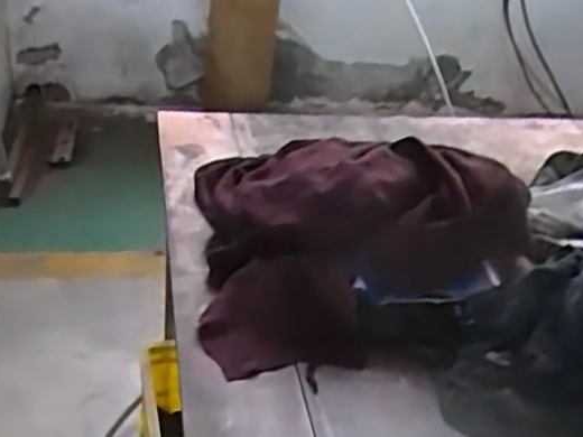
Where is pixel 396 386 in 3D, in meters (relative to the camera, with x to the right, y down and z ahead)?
(0.092, 0.147, 0.678)

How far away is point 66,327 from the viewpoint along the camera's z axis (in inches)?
63.64

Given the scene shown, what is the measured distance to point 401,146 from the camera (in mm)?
815

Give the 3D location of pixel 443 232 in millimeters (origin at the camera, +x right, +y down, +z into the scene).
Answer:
(146, 13, 744)

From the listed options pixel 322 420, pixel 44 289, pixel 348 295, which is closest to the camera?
pixel 322 420

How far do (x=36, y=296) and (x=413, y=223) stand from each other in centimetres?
116.9

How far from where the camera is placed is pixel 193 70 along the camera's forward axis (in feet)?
8.057

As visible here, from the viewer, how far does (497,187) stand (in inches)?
30.24

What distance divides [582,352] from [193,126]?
23.60 inches

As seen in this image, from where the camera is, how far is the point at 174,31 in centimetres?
241.8

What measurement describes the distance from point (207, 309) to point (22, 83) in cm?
181.3

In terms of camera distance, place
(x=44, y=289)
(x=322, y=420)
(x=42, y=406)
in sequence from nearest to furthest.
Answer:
1. (x=322, y=420)
2. (x=42, y=406)
3. (x=44, y=289)

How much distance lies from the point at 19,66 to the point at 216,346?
1.803 m

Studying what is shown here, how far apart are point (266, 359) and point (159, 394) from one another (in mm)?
660

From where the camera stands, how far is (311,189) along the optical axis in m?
0.761

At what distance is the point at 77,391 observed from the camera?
4.832ft

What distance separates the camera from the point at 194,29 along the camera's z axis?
95.91 inches

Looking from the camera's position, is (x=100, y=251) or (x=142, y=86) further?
(x=142, y=86)

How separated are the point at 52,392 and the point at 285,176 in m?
0.891

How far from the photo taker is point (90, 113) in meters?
2.359

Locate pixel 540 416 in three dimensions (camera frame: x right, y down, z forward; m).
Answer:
(0.209, 0.166, 0.653)

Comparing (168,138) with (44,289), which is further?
(44,289)

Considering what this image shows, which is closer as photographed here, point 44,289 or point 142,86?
point 44,289
